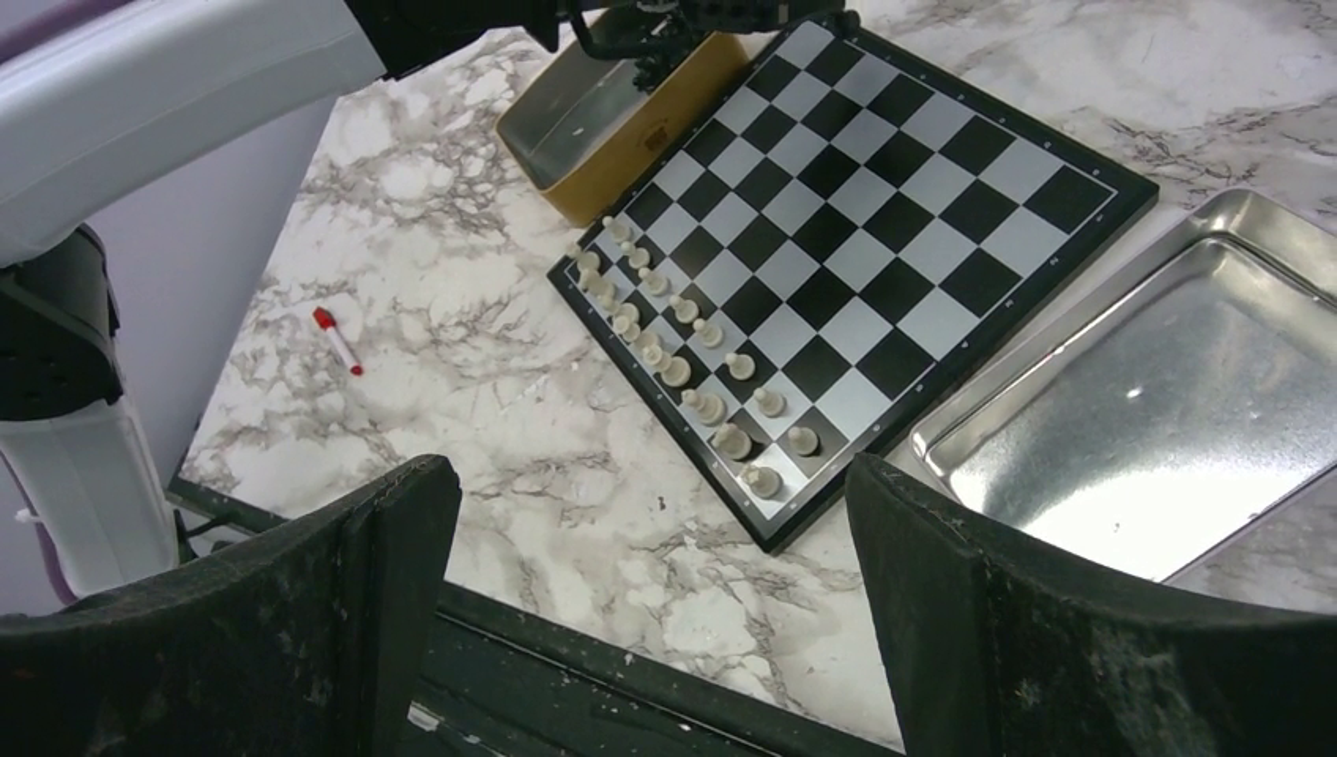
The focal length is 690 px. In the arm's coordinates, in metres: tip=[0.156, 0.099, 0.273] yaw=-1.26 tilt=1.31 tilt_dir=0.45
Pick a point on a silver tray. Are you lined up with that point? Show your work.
Silver tray: at (1143, 426)
Spot straight below the gripper: (890, 587)
Error right in the picture ≈ 0.131 m
Error up in the picture ≈ 0.066 m
Picture right, in the arm's axes = (cos(yaw), sin(yaw)) = (cos(-1.26), sin(-1.26)) = (0.306, -0.952)
Picture up, in the arm's axes = (-sin(yaw), cos(yaw)) = (0.952, 0.306)
Move = error right * picture right + error up * picture up = 0.131 * (0.306, -0.952) + 0.066 * (0.952, 0.306) = (0.103, -0.105) m
Goal = tip + move = (0.156, 0.099) + (0.103, -0.105) = (0.259, -0.006) m
Distance to move = sqrt(0.103^2 + (-0.105)^2) = 0.147 m
Lined up (within 0.02 m)? 0.147 >= 0.02, so no
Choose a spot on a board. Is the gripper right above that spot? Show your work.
Board: at (871, 213)
Spot straight below the gripper: (890, 587)
Error right in the picture ≈ 0.021 m, after correcting for the viewing angle (in raw pixels, the point is left of the landing spot)
Error up in the picture ≈ 0.218 m
Picture right, in the arm's axes = (cos(yaw), sin(yaw)) = (cos(-1.26), sin(-1.26)) = (0.306, -0.952)
Picture up, in the arm's axes = (-sin(yaw), cos(yaw)) = (0.952, 0.306)
Move = error right * picture right + error up * picture up = 0.021 * (0.306, -0.952) + 0.218 * (0.952, 0.306) = (0.214, 0.047) m
Goal = tip + move = (0.156, 0.099) + (0.214, 0.047) = (0.370, 0.146) m
Distance to move = sqrt(0.214^2 + 0.047^2) = 0.219 m
Lined up (within 0.02 m)? 0.219 >= 0.02, so no
